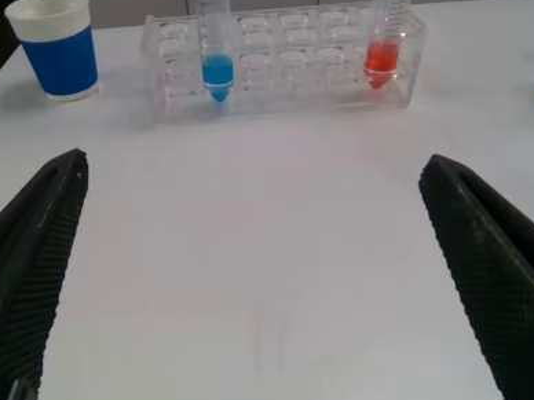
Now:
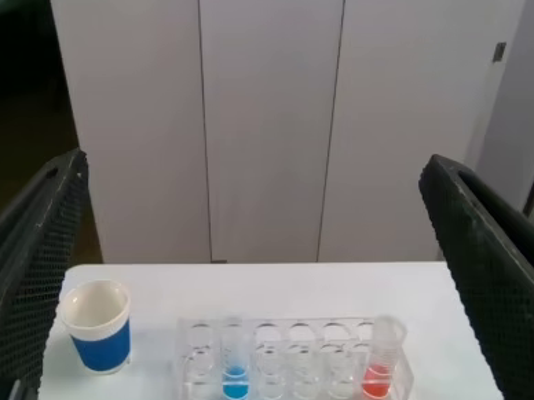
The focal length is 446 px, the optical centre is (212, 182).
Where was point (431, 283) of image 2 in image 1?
[437, 14]
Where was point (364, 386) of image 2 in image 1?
[365, 66]
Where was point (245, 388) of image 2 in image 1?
[230, 72]
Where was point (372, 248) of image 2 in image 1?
hidden
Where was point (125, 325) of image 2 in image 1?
[87, 31]
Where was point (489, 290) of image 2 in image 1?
on the gripper
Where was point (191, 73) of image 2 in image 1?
out of view
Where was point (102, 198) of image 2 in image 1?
hidden
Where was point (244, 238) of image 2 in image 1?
hidden
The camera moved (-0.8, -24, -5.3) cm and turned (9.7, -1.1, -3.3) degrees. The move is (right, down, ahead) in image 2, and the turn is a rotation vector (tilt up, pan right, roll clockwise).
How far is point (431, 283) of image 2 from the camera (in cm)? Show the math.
In image 1: (437, 14)
Lens distortion: small
Without the rotation = (437, 14) rotated by (-9.7, 1.1, 3.3) degrees = (444, 107)
Parallax in y = 107 - 283 = -176 px
Pixels from centre = 107 - 182 = -75 px
Depth = (focal length × move down - pixels from centre × move ahead) / parallax = (446 × (-24) - (-75) × (-5.3)) / (-176) = (-10704 - 397.5) / (-176) = -11101.5 / (-176) = 63.1 cm
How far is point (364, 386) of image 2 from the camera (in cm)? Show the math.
In image 1: (365, 66)
Lens distortion: small
Without the rotation = (365, 66) rotated by (-9.7, 1.1, 3.3) degrees = (374, 152)
Parallax in y = 152 - 386 = -234 px
Pixels from centre = 152 - 182 = -30 px
Depth = (focal length × move down - pixels from centre × move ahead) / parallax = (446 × (-24) - (-30) × (-5.3)) / (-234) = (-10704 - 159) / (-234) = -10863 / (-234) = 46.4 cm
